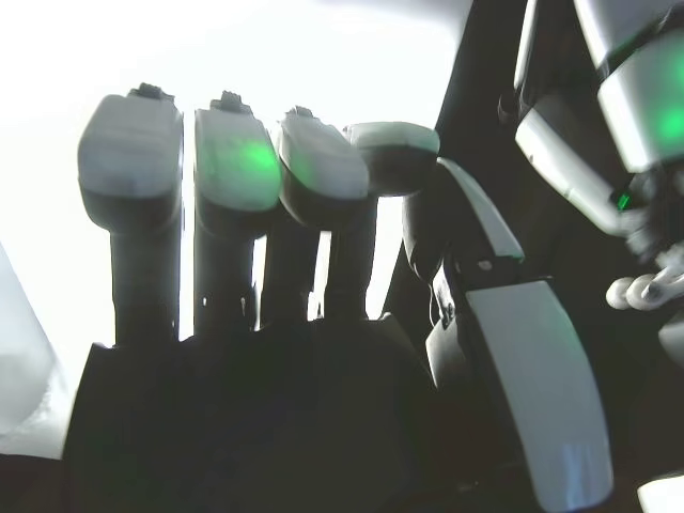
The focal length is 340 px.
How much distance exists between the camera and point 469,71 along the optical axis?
0.43m

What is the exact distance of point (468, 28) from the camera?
39.7cm

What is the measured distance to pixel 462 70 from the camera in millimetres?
429

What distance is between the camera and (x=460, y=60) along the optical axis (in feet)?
1.38
